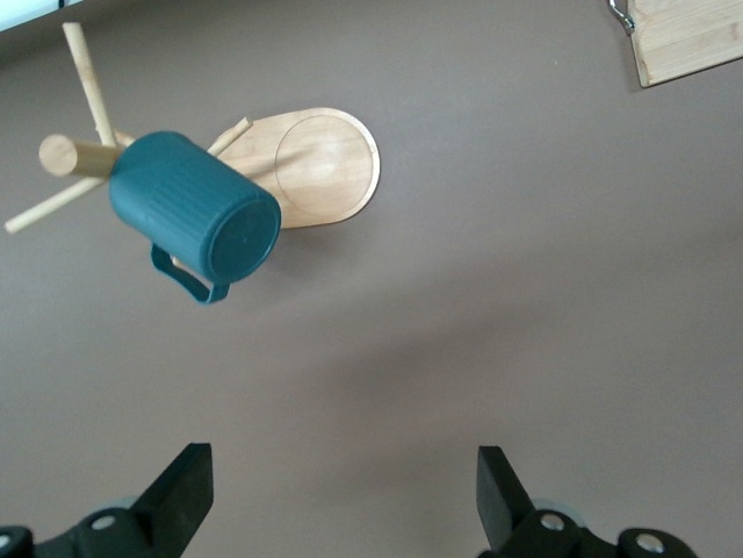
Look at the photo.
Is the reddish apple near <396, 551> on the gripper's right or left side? There isn't a reddish apple in this view.
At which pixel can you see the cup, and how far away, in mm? <197, 221>, 291 mm
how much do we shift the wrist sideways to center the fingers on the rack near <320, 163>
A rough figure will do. Probably 56 mm to the left.
